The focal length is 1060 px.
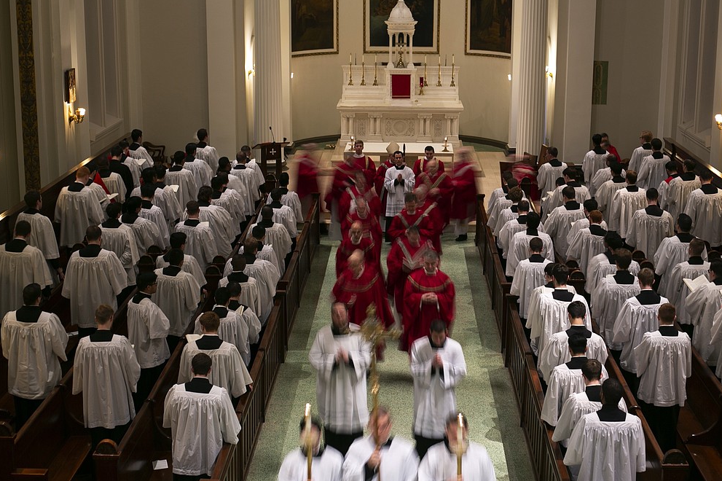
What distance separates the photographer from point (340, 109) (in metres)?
26.6

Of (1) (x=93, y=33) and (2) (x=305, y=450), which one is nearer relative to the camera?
(2) (x=305, y=450)

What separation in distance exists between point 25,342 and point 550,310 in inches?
218

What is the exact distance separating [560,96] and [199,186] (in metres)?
8.79

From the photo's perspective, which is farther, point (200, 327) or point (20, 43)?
point (20, 43)

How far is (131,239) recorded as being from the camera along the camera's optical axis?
14.5m

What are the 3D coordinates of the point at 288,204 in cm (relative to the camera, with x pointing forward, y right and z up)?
(1758, -120, 60)

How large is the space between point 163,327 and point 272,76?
15.1 m

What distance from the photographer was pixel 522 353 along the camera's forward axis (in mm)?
11646

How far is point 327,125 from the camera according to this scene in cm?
3043

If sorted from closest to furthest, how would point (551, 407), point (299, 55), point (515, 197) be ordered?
point (551, 407) → point (515, 197) → point (299, 55)

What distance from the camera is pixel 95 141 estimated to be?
2150cm

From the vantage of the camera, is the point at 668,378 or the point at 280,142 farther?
the point at 280,142

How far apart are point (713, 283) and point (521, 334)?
7.67 feet

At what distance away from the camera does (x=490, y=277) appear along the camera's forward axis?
16.0 meters

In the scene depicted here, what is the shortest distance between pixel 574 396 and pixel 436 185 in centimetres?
688

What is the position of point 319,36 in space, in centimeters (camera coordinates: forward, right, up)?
(3008, -118, 580)

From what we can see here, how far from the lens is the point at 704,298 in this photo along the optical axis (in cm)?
1212

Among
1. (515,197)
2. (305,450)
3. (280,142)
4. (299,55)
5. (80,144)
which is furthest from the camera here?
(299,55)

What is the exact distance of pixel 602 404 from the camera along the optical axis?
880 cm

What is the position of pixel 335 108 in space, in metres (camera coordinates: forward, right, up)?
(30.48, -0.73, 3.78)

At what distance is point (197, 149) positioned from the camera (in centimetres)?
2031

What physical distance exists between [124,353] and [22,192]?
377 inches
